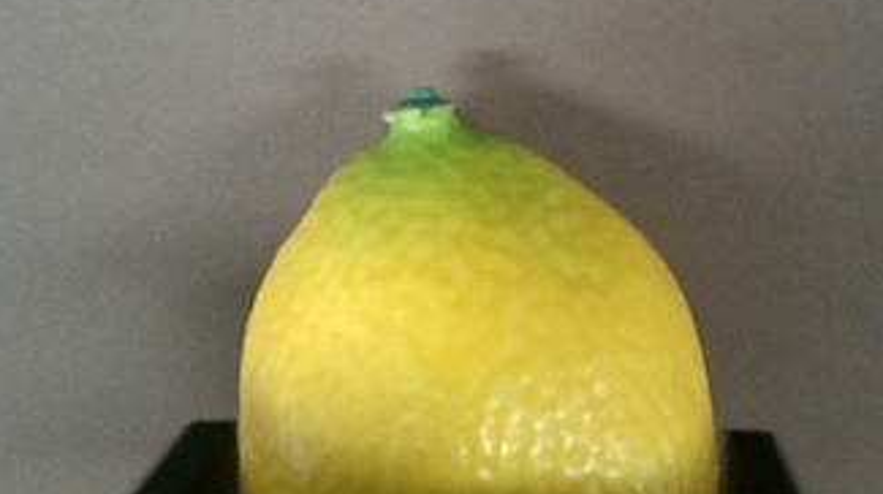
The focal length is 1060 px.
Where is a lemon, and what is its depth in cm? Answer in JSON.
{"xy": [479, 443], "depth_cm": 11.3}
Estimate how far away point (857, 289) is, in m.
0.170
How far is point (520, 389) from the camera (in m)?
0.115
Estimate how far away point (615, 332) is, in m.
0.123
